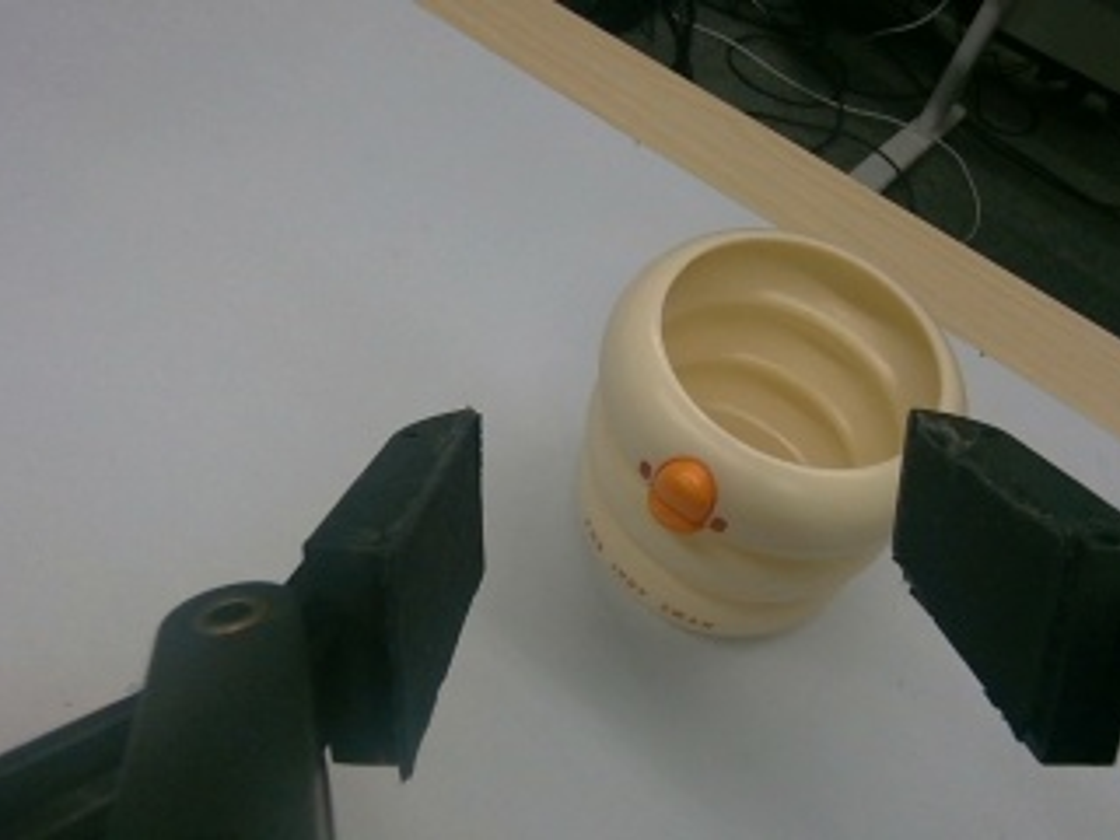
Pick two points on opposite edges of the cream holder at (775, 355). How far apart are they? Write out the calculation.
True span: about 12.2 cm
Edges: (649, 604), (845, 256)
Apparent span = sqrt((845 - 649)^2 + (604 - 256)^2) = 399 px
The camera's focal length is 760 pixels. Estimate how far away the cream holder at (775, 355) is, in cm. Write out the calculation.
Distance = focal length * true span / apparent span = 760 * 12.2 / 399 = 23.2 cm
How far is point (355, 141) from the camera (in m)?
0.364
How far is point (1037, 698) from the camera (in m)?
0.072
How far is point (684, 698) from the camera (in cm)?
24.4
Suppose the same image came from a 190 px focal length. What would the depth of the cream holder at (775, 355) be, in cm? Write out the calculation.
Distance = focal length * true span / apparent span = 190 * 12.2 / 399 = 5.8 cm
